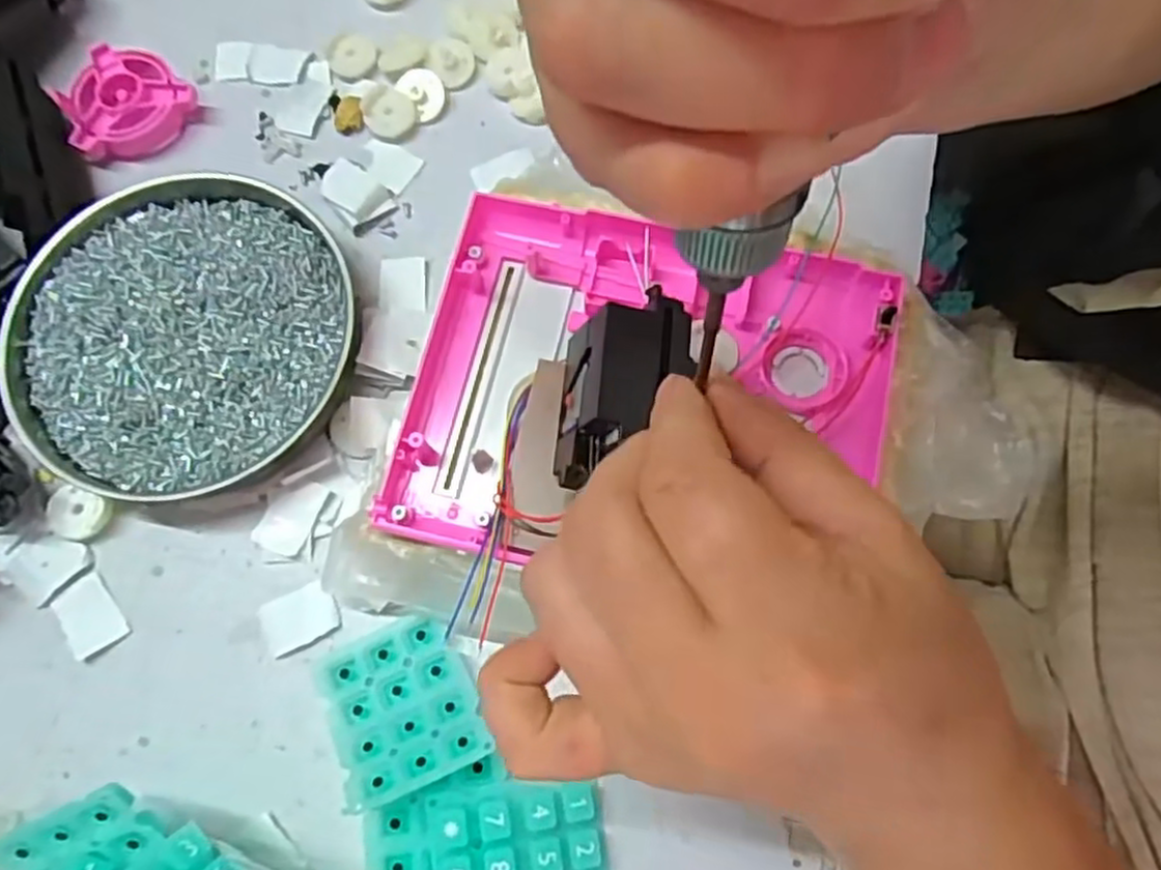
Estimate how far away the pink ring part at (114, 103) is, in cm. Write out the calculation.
Opposite edges: (75, 148), (167, 62)
Actual span ≈ 5.7 cm
Span in the image = √((167 - 75)² + (148 - 62)²) = 126 px
Focal length ≈ 780 px
Distance from the camera = focal length · actual span / span in the image = 780 · 5.7 / 126 = 35.3 cm
